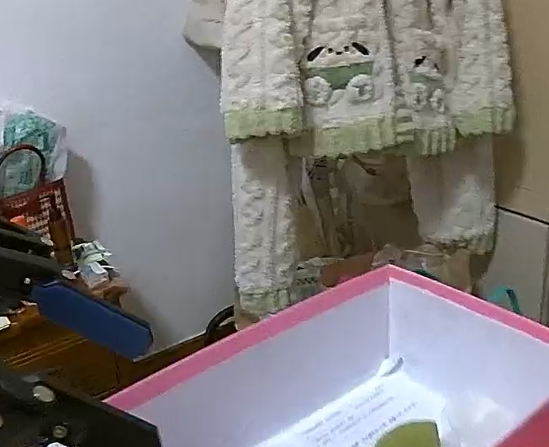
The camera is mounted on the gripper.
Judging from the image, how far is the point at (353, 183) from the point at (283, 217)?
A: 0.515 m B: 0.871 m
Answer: A
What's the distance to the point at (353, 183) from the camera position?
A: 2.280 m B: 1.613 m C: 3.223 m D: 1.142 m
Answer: B
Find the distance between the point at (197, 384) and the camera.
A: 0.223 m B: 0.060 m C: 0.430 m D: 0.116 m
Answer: C
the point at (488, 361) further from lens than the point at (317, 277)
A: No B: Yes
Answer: A
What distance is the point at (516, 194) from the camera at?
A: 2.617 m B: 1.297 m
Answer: B
